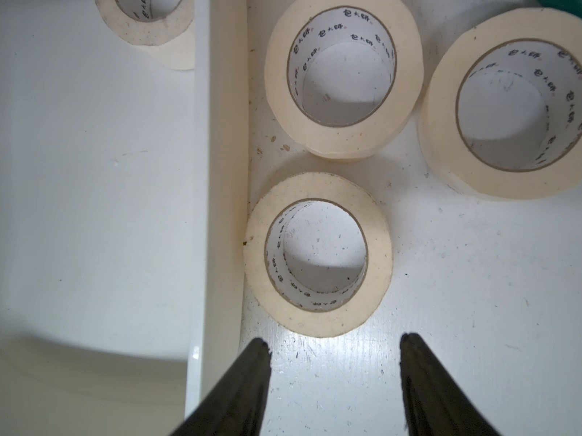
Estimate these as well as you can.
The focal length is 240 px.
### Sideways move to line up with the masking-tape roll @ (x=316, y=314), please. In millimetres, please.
left: 14 millimeters

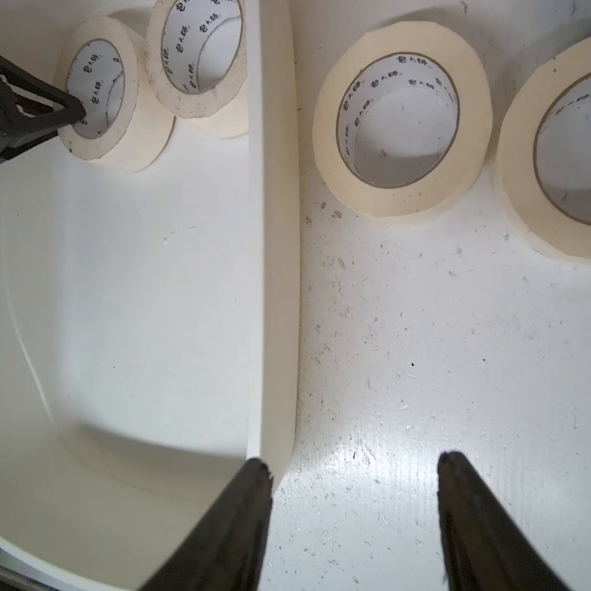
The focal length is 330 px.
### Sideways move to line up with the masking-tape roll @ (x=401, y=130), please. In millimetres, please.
right: 35 millimeters

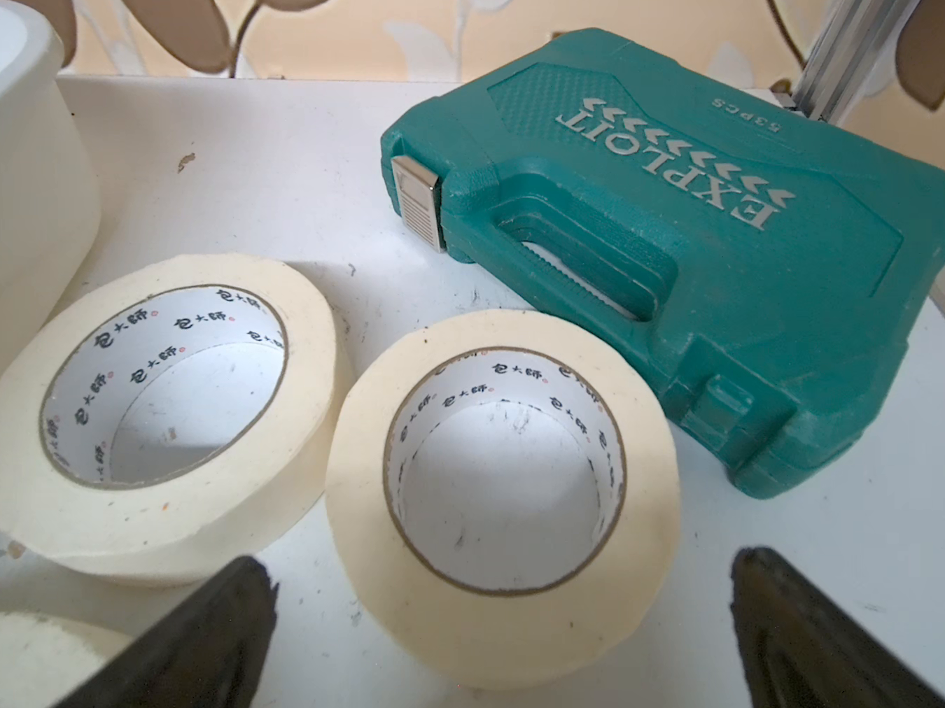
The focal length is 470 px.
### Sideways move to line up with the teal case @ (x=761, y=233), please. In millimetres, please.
right: 111 millimeters

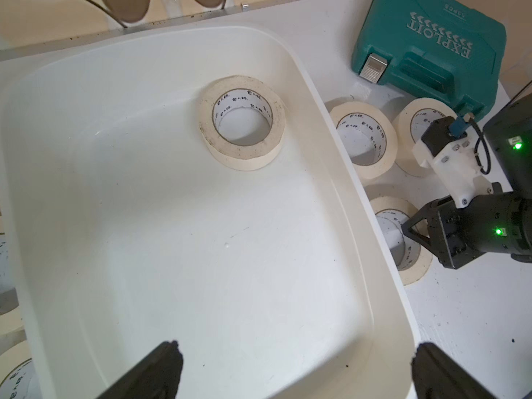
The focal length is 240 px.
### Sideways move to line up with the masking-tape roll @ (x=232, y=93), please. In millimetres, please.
left: 91 millimeters

